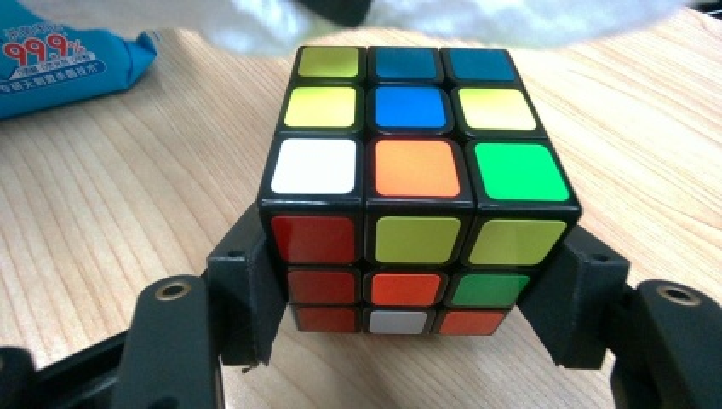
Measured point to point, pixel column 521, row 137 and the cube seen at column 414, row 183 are 0.023 metres apart.
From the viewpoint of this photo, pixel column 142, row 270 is 0.127 metres away.
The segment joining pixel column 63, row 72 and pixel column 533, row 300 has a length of 0.199 metres.
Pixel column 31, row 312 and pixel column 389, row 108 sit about 0.131 metres from each other.
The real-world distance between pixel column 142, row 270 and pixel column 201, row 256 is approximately 0.020 metres.
